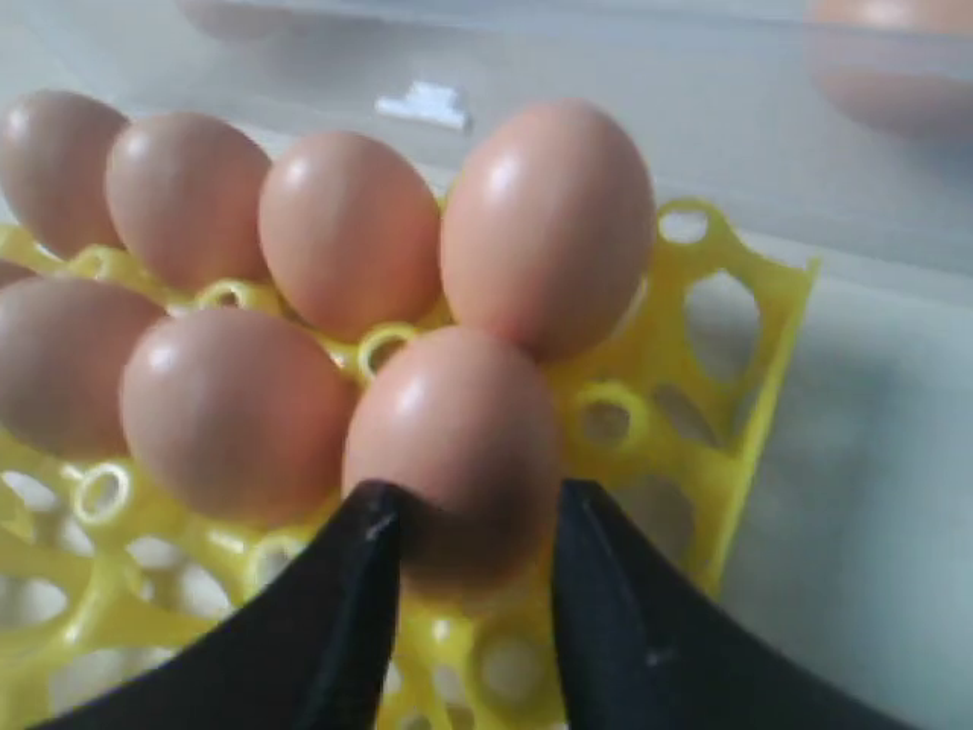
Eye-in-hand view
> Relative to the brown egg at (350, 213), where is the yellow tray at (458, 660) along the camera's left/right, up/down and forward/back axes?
Right 0.023m, down 0.083m, back 0.023m
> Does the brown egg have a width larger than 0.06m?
No
